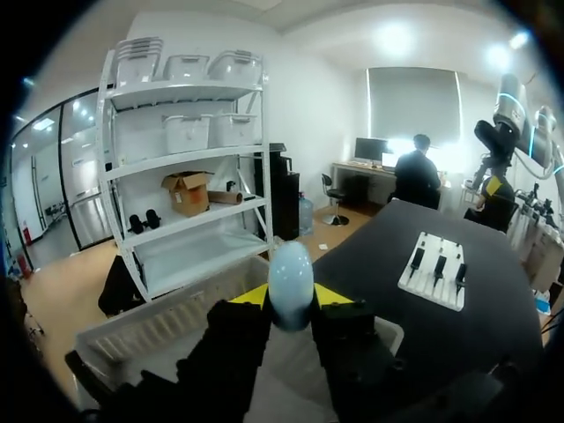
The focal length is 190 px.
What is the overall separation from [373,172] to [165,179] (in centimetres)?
226.2

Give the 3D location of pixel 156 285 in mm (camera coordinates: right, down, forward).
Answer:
(-960, 504, 1003)

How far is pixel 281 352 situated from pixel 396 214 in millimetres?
658

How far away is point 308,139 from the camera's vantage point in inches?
87.99

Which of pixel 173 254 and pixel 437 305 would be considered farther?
pixel 173 254

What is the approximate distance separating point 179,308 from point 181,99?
151.5 cm

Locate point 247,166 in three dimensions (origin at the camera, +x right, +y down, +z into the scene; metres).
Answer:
(-0.427, -0.488, 1.751)

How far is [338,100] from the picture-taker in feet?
7.857

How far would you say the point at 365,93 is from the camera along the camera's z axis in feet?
8.148

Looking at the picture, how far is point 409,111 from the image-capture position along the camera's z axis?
2.057 metres

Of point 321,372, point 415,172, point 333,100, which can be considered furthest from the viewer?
point 333,100

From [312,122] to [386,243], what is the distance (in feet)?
7.099

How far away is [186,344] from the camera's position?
0.187 meters

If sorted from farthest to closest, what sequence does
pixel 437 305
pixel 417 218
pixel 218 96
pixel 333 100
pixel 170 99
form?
pixel 333 100 → pixel 218 96 → pixel 170 99 → pixel 417 218 → pixel 437 305

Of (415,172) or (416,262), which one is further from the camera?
(415,172)

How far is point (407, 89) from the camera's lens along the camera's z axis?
1930 millimetres

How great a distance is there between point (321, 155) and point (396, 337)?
253.4 cm

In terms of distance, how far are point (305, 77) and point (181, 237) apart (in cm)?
235.5

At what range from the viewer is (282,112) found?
1.869 m

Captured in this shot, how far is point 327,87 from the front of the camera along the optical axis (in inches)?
85.70

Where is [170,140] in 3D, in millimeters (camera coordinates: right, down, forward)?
(-732, -458, 892)

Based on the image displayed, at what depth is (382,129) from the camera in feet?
8.207

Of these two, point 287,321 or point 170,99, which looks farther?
point 170,99
